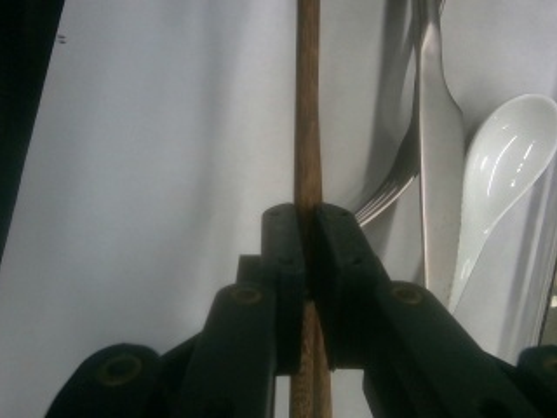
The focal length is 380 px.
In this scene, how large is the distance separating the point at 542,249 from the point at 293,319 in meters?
0.190

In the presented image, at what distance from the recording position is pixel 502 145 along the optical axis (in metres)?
0.175

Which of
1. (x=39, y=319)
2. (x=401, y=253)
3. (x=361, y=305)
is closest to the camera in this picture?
(x=361, y=305)

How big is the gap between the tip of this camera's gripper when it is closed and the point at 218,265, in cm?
5.3

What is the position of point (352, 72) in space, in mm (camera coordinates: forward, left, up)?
(166, -32, 60)

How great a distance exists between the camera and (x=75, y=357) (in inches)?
5.45

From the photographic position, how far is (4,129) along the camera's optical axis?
0.155 m

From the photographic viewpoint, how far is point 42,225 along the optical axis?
13.3 centimetres

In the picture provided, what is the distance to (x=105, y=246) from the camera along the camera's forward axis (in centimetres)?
13.9

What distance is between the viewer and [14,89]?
150 millimetres

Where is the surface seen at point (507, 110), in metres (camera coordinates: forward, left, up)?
(0.169, -0.101, 0.044)

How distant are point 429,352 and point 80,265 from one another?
12.5 cm

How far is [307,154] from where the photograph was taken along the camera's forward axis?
0.345 feet

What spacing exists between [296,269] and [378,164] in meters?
0.110

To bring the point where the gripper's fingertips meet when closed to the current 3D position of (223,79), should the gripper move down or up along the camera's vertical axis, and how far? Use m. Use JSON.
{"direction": "up", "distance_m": 0.058}

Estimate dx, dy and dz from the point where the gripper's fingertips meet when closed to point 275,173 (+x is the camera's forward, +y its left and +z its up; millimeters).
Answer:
(45, 8, 21)

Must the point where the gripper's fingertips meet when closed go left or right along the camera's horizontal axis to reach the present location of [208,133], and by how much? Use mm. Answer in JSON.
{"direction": "left", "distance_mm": 34}

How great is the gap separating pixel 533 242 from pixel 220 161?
0.171 m

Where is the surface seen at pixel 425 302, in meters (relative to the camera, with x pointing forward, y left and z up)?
(0.067, -0.026, -0.017)

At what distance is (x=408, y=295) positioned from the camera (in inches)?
2.74

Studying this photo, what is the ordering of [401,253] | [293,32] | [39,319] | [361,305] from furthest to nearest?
[401,253] → [293,32] → [39,319] → [361,305]

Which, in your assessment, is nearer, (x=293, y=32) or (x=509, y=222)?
(x=293, y=32)

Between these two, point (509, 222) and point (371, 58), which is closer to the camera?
point (371, 58)

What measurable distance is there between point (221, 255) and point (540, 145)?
15.5cm

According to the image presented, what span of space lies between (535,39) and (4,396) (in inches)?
11.20

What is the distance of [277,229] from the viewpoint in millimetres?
92

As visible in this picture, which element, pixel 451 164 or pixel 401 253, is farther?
pixel 401 253
